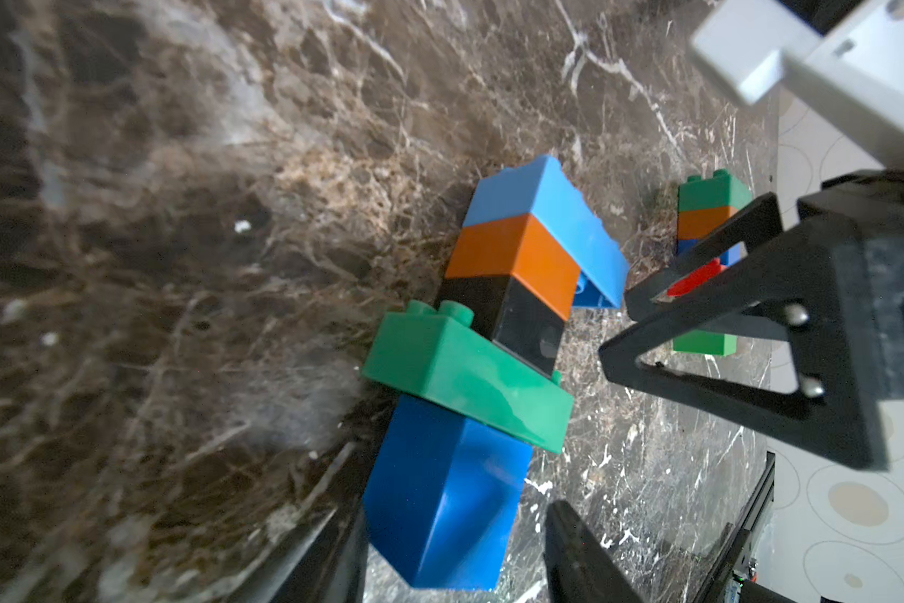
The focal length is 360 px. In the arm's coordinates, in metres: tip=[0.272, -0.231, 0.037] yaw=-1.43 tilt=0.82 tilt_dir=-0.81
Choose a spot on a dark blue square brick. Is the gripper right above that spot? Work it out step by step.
Dark blue square brick: at (439, 468)
Spot straight below the gripper: (453, 521)
Error right in the picture ≈ -0.005 m
Error up in the picture ≈ 0.015 m
Picture right, in the arm's axes = (cos(yaw), sin(yaw)) = (cos(-1.43), sin(-1.43)) = (0.140, -0.990)
Picture up, in the arm's axes = (-sin(yaw), cos(yaw)) = (0.990, 0.140)
Move = error right · picture right + error up · picture up = -0.005 · (0.140, -0.990) + 0.015 · (0.990, 0.140) = (0.014, 0.007) m
New position = tip + move = (0.272, -0.231) + (0.014, 0.007) = (0.286, -0.224) m
Length of the move = √(0.014² + 0.007²) = 0.016 m
Lined up (within 0.02 m)? 0.016 < 0.02, so yes
